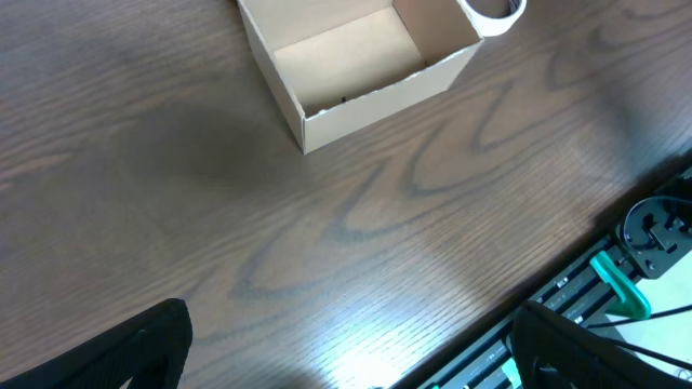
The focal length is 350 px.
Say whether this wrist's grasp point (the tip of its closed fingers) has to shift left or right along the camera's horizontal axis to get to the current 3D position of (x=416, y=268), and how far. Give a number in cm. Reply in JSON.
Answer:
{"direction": "right", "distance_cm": 7.2}

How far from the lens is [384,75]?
418 mm

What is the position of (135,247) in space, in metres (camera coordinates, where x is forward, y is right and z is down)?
(0.352, -0.217, 0.053)

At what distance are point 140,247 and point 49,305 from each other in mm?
95

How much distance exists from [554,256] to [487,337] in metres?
0.123

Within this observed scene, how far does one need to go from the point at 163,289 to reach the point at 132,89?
0.221 meters

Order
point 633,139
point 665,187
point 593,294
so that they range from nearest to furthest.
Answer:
point 593,294, point 665,187, point 633,139

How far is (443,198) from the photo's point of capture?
1.295ft

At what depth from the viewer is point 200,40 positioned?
404 mm

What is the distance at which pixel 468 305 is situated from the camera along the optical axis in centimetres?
37.3

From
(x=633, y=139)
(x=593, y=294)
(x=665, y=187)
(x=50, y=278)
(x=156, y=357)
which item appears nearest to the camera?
(x=156, y=357)

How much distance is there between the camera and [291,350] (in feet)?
1.140

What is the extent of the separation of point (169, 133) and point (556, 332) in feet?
1.310

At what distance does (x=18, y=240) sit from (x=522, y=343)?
44.9cm

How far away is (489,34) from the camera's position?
442 mm

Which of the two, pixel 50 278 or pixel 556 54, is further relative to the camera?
pixel 556 54

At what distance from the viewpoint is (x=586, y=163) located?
422 mm

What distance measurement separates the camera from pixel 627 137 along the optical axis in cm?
43.5

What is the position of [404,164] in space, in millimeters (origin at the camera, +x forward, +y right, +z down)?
(398, 62, -35)

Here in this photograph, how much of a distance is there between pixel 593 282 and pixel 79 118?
58.5cm

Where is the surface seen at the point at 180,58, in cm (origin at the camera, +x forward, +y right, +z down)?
(39.8, -19.4, -15.6)

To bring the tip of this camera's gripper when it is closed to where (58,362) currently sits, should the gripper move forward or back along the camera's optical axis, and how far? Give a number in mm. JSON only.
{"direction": "back", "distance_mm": 35}

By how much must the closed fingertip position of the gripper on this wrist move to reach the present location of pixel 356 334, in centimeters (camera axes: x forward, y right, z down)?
(26.1, 0.7, 10.7)

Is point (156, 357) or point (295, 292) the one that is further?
point (295, 292)

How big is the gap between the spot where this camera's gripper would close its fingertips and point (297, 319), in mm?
279

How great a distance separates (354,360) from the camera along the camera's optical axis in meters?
0.351
